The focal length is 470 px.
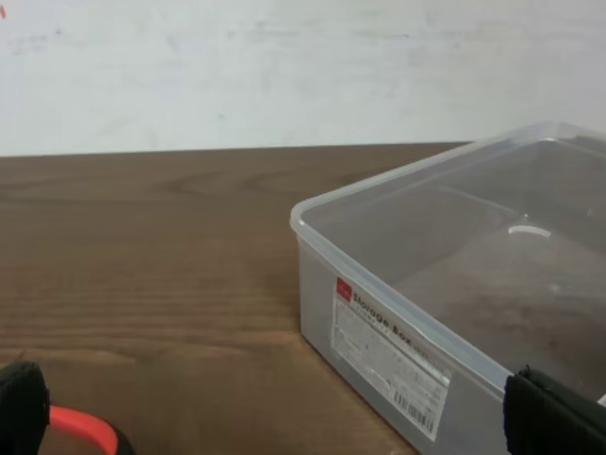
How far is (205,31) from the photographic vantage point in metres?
0.520

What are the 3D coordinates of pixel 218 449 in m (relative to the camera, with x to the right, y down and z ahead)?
(-0.047, 0.122, 0.257)

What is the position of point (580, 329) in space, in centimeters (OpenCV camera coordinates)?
(20.3, 7.5, 35.6)

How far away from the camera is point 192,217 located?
0.463 metres

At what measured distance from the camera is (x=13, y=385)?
3.21 inches

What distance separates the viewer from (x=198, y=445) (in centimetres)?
25.8

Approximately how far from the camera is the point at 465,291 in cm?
38.6

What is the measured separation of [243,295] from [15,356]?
162 mm

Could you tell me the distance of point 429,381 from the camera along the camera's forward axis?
21.9cm

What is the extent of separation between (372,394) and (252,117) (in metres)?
0.400

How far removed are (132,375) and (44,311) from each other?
0.099 m

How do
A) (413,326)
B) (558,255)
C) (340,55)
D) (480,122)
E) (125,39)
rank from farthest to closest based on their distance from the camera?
(480,122), (340,55), (125,39), (558,255), (413,326)

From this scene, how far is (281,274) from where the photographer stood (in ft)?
1.291

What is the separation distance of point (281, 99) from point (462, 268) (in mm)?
301

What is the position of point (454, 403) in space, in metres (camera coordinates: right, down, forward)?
(0.066, 0.077, 0.211)

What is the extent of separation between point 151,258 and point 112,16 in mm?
283

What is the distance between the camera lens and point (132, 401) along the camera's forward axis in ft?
0.914

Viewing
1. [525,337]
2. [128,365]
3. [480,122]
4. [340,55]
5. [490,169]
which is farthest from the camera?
[480,122]

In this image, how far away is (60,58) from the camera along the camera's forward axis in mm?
510

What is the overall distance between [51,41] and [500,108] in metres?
0.555

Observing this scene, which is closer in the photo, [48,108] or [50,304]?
[50,304]

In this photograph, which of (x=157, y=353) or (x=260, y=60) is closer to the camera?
(x=157, y=353)
